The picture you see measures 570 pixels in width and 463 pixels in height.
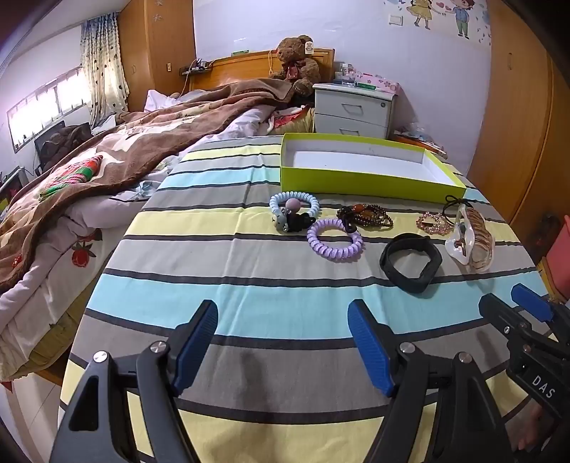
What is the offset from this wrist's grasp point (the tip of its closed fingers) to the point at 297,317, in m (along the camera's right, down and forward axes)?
(0.011, 0.017, 0.020)

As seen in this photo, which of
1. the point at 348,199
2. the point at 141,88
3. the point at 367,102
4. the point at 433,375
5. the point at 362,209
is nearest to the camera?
the point at 433,375

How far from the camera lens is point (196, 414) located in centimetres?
9.8

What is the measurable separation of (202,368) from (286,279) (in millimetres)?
95

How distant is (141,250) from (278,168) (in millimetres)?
217

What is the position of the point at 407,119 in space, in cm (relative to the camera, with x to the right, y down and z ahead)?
(81.4, -81.6, 107.3)

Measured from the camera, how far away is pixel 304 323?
147 mm

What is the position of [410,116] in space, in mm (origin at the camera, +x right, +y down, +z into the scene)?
(826, -826, 1055)

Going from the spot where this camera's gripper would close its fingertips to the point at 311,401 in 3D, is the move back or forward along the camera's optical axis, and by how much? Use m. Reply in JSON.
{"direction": "back", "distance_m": 0.023}

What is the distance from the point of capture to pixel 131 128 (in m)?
1.092

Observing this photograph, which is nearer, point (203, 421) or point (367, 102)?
point (203, 421)

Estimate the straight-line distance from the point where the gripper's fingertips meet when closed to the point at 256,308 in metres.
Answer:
0.033

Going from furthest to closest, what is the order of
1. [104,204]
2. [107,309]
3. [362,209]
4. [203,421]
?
1. [104,204]
2. [362,209]
3. [107,309]
4. [203,421]

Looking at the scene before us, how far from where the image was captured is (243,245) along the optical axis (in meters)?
0.201

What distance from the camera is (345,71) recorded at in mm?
976

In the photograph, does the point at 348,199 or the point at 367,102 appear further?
the point at 367,102

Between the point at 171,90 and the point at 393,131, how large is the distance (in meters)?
1.939

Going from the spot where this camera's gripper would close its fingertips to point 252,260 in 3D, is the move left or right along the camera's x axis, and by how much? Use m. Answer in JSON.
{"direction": "left", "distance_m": 0.026}

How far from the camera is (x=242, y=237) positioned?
0.684 ft

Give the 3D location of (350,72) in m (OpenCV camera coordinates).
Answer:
(0.414, -1.046, 0.973)

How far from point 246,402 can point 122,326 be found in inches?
4.65

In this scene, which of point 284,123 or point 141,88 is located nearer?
point 284,123

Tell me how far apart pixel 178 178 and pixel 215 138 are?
0.366 metres

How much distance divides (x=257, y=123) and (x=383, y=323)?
84.1cm

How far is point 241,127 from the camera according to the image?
26.18 inches

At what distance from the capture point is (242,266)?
0.184m

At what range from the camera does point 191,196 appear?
266 mm
